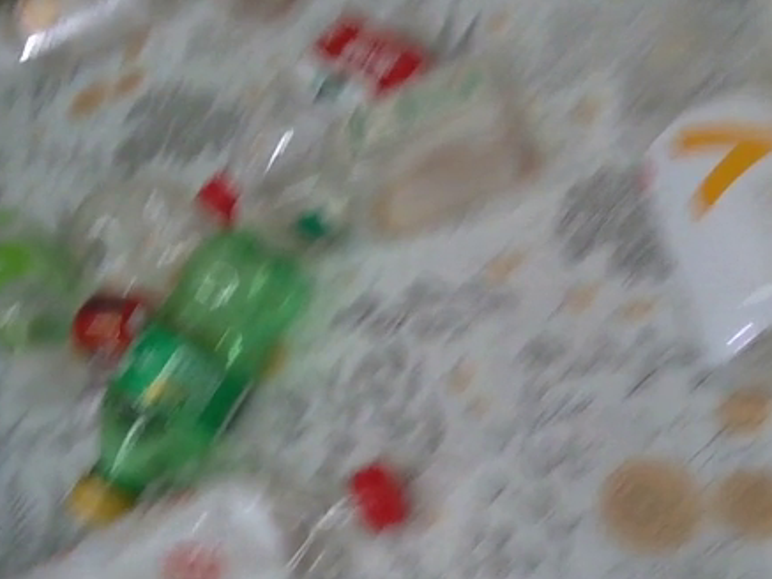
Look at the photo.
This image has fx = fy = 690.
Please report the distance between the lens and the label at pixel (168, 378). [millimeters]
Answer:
323 mm
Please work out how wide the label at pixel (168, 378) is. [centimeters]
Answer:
3.7 cm
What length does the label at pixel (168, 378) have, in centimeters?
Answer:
5.6 cm
